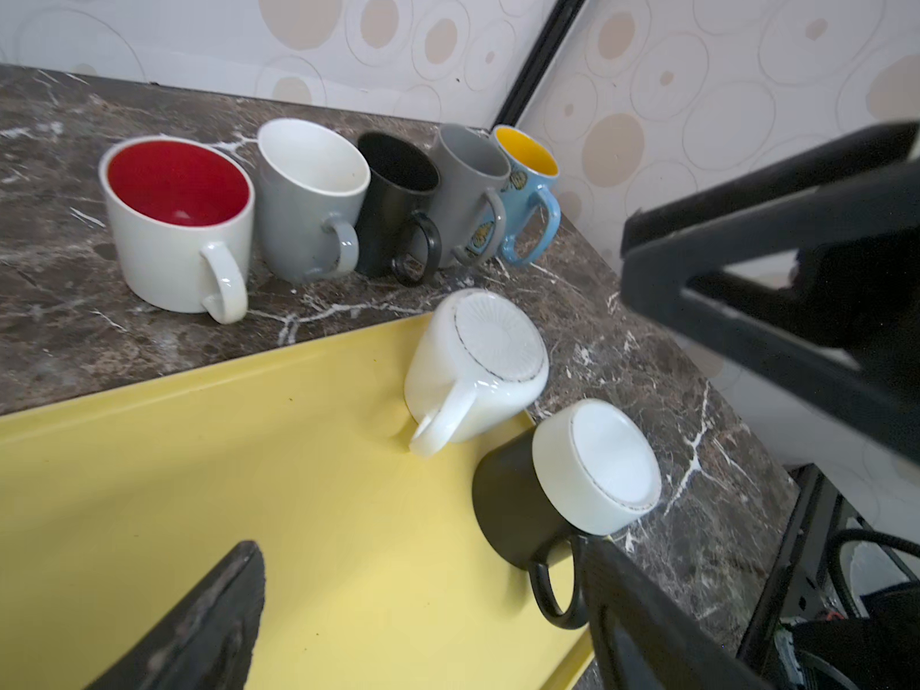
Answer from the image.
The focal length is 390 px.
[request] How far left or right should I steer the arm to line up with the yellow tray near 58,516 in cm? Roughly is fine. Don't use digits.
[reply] eighteen centimetres to the left
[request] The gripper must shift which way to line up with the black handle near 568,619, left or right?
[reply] right
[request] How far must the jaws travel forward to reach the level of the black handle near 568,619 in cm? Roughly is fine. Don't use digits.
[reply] seven centimetres
